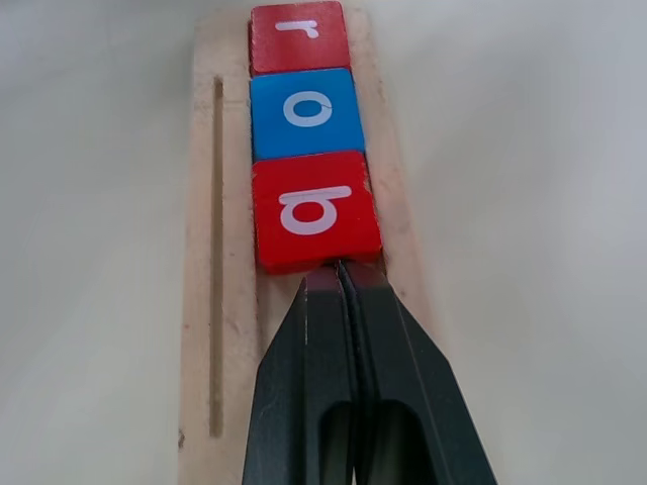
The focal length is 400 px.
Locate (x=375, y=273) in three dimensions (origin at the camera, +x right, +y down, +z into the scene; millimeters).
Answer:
(13, 7, 88)

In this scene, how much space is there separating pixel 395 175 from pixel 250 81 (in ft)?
0.173

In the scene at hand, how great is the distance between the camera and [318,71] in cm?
11.8

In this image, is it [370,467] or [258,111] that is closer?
[370,467]

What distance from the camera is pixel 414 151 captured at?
12.4 cm

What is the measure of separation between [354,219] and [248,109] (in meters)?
0.049

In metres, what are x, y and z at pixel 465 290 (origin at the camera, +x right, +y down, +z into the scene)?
(0.039, 0.013, 0.106)

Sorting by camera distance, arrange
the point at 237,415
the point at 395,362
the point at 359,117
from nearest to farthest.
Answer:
the point at 395,362
the point at 237,415
the point at 359,117

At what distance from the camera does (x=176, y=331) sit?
10.7 centimetres

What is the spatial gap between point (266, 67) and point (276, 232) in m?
0.055

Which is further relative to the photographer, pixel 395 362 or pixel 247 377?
pixel 247 377

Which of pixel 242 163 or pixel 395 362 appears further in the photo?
pixel 242 163

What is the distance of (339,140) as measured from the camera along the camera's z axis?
10.9cm

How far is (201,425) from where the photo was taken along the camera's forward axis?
83mm

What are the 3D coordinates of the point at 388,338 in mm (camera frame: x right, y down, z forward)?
(11, 16, 65)

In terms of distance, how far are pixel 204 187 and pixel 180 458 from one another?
66mm

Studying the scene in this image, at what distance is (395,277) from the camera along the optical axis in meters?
0.098

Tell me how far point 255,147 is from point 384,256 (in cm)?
4.6

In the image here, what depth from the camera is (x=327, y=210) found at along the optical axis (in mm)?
99

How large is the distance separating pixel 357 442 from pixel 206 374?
4.1cm

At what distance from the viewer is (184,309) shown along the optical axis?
0.096 m

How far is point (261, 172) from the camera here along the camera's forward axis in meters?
0.104

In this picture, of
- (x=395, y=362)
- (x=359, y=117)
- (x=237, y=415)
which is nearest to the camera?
(x=395, y=362)
